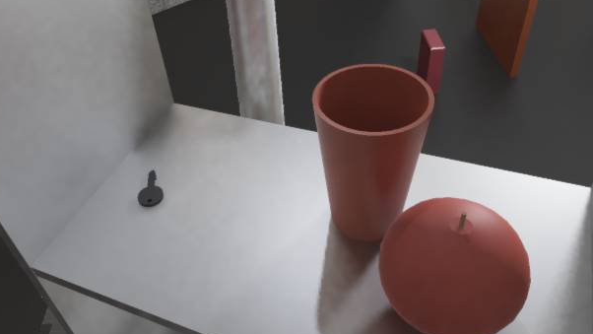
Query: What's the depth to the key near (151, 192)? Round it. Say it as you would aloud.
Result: forty-two centimetres
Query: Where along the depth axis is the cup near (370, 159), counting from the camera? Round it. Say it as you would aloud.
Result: thirty-one centimetres
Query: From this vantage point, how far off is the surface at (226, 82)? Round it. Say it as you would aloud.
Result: two hundred forty-three centimetres
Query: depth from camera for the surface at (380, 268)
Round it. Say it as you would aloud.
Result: thirty-one centimetres
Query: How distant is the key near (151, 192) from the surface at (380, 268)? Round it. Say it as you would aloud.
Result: twenty centimetres
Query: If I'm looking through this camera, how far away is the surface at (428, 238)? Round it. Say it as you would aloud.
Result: twenty-nine centimetres
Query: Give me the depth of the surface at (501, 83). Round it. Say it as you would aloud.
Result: two hundred thirty centimetres
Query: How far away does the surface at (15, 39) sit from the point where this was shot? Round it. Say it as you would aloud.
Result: thirty-two centimetres
